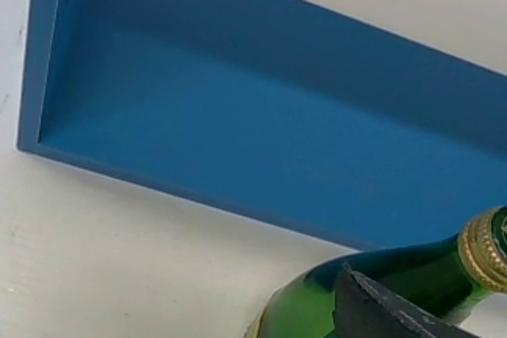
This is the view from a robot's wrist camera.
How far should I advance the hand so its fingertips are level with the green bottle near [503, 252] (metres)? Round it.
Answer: 0.03
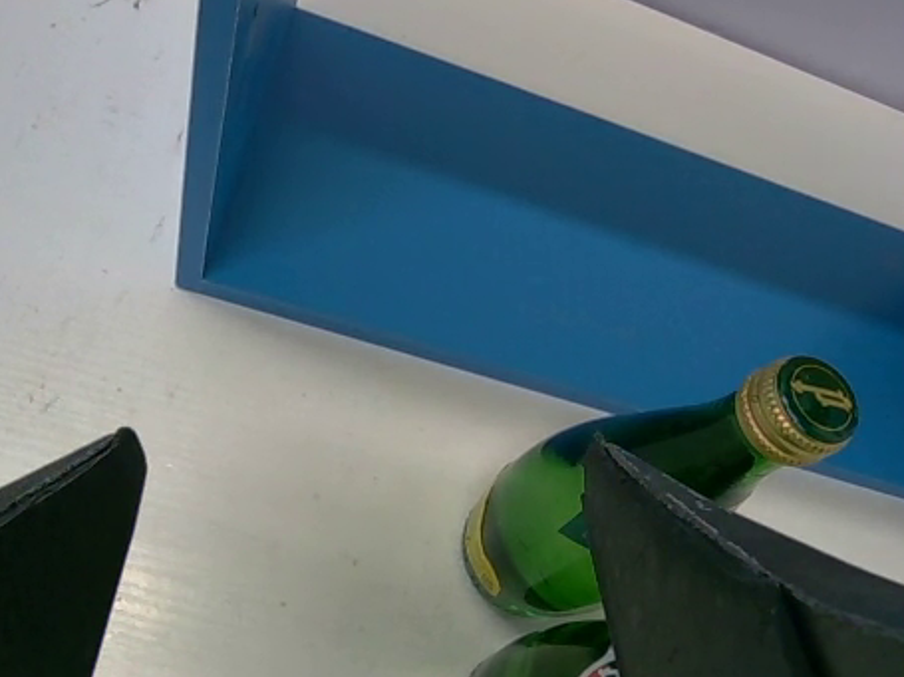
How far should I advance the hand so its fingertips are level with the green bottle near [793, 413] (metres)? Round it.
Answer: 0.03
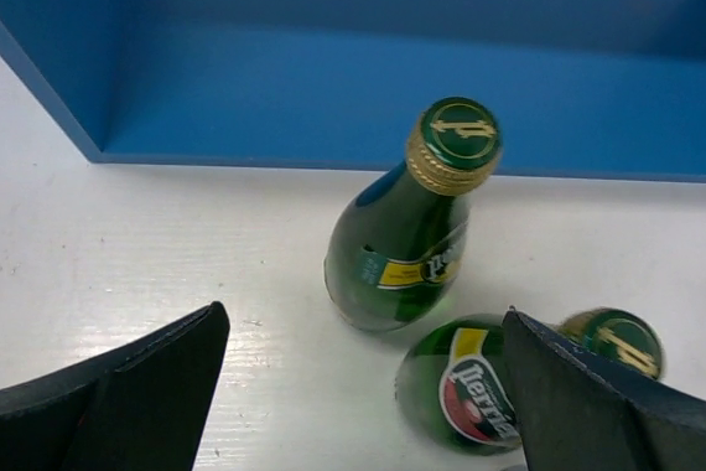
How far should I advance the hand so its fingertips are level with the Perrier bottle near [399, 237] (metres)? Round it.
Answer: 0.04
